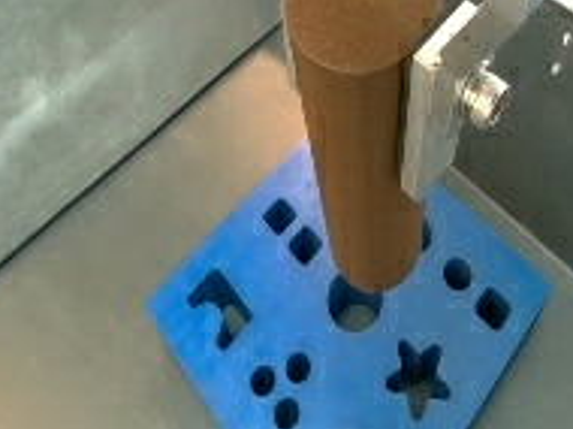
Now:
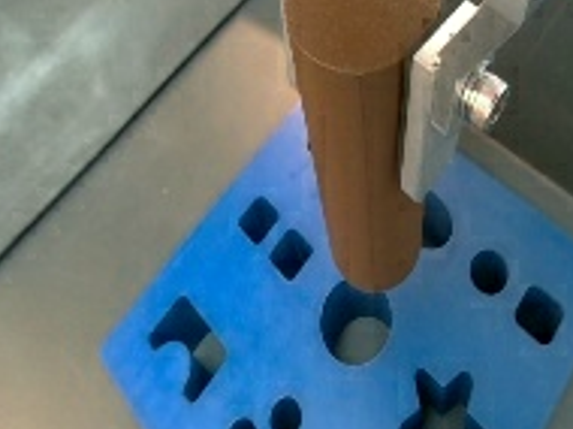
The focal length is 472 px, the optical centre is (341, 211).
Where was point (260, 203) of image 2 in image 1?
[281, 204]
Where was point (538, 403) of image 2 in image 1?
[488, 371]
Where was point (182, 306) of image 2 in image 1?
[215, 276]
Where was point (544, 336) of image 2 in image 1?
[495, 324]
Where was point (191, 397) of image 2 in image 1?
[222, 346]
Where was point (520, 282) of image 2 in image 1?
[480, 283]
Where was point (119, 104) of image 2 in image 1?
[155, 109]
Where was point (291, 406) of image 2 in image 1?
[302, 358]
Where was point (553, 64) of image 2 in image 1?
[514, 125]
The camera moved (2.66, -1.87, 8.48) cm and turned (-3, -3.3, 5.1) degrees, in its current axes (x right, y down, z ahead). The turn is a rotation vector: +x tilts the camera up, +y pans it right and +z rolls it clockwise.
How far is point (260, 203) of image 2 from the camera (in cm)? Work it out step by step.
In image 1: (281, 204)
Lens distortion: small
Corrected for the turn = (281, 204) rotated by (3, 3.3, -5.1) degrees = (307, 184)
Shift in x = 307 - 260 = 47 px
Pixels from centre = 307 - 341 = -34 px
Depth = (focal length * move right - pixels from centre * move ahead) / shift = (472 * 2.66 - (-34) * 8.48) / 47 = (1255.52 - (-288.32)) / 47 = 1543.84 / 47 = 32.8 cm
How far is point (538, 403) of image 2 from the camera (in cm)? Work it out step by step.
In image 1: (488, 371)
Lens distortion: small, but non-square pixels can throw off triangulation
Estimated depth ≈ 24.9 cm
